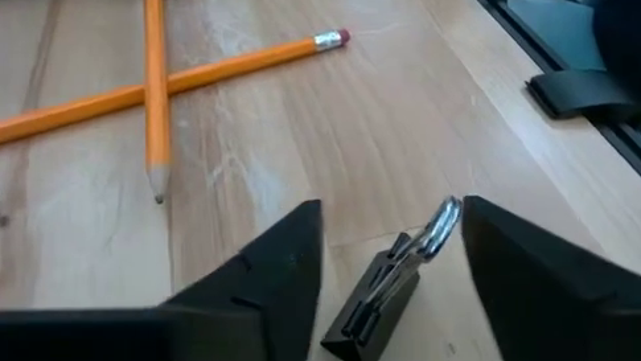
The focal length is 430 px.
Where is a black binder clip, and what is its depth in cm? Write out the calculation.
Pixel: (389, 290)
Endpoints: (371, 262), (415, 289)
Size in pixels = sqrt((415 - 371)^2 + (289 - 262)^2) = 52 px
Actual size: about 1.5 cm
Distance from the camera = focal length * actual size / size in pixels = 430 * 1.5 / 52 = 12.4 cm
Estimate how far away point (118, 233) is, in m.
0.126
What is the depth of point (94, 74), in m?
0.170
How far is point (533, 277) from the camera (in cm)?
7.2
